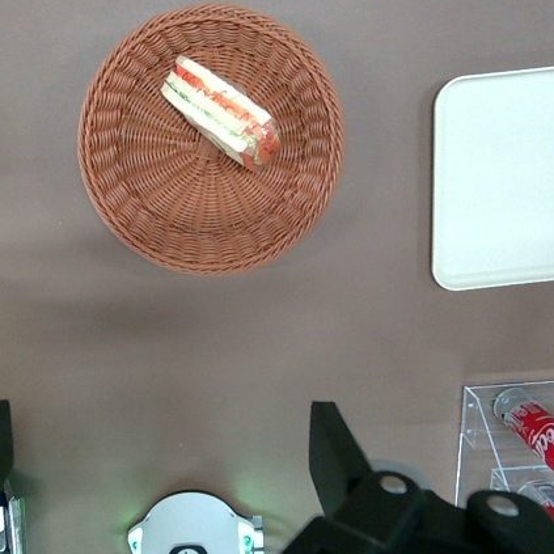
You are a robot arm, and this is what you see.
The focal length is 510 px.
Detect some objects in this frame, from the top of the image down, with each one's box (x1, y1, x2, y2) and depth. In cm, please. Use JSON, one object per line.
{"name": "brown wicker basket", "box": [79, 4, 343, 275], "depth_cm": 61.5}
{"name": "wrapped sandwich", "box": [161, 56, 280, 170], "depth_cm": 48.1}

